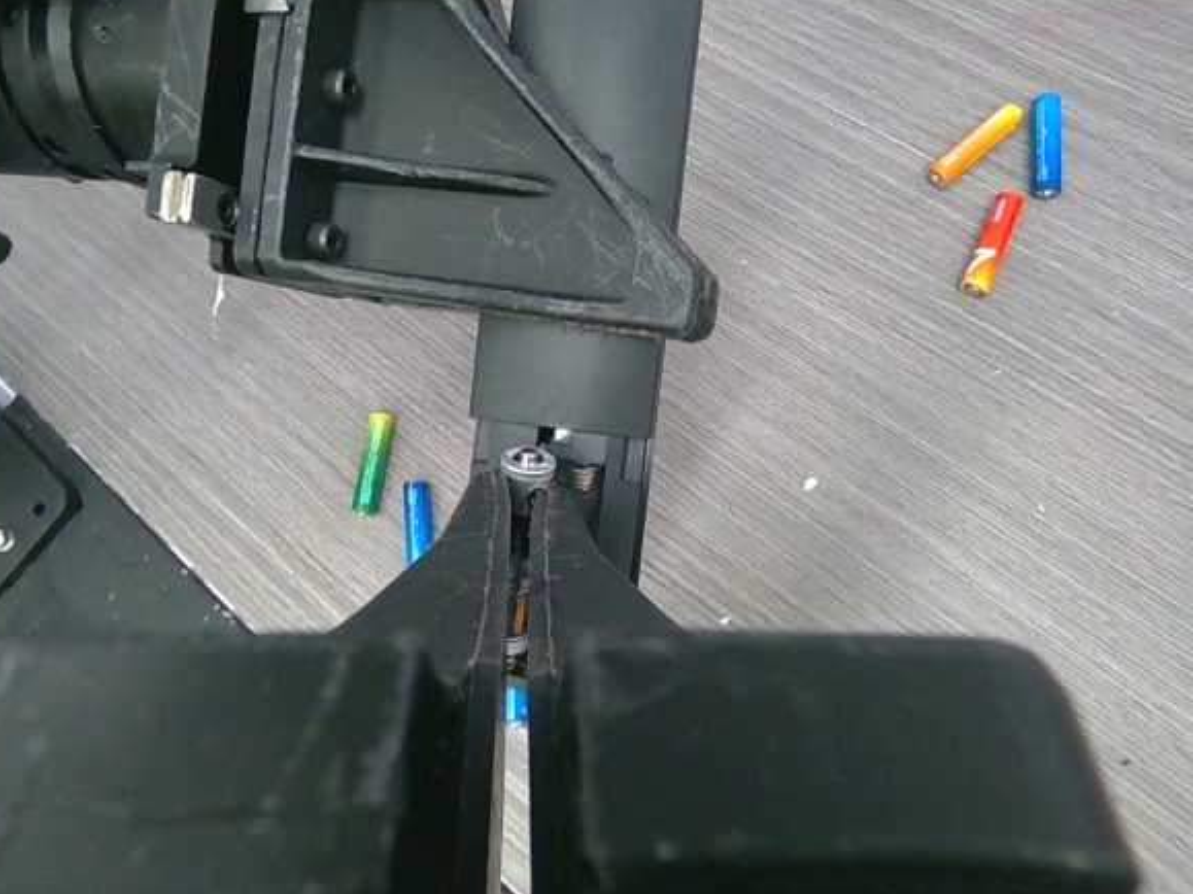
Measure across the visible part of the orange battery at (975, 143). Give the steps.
Real size ≈ 4.5 cm
Edges: (930, 182), (1020, 107)
Size in the image = √((1020 − 930)² + (182 − 107)²) = 117 px
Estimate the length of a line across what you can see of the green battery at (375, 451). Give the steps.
Real size ≈ 4.3 cm
Edges: (364, 514), (382, 413)
Size in the image = √((382 − 364)² + (514 − 413)²) = 103 px
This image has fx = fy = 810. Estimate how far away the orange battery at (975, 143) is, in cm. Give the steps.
Distance = focal length × real size ÷ size in the image = 810 × 4.5 ÷ 117 = 31.2 cm
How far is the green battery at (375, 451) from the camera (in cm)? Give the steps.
Distance = focal length × real size ÷ size in the image = 810 × 4.3 ÷ 103 = 33.8 cm
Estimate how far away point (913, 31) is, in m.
0.35
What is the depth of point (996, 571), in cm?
29.1
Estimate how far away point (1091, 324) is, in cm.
30.5
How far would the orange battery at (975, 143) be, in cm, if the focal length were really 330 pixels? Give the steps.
Distance = focal length × real size ÷ size in the image = 330 × 4.5 ÷ 117 = 12.7 cm
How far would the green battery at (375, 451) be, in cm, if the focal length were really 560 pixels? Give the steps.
Distance = focal length × real size ÷ size in the image = 560 × 4.3 ÷ 103 = 23.4 cm
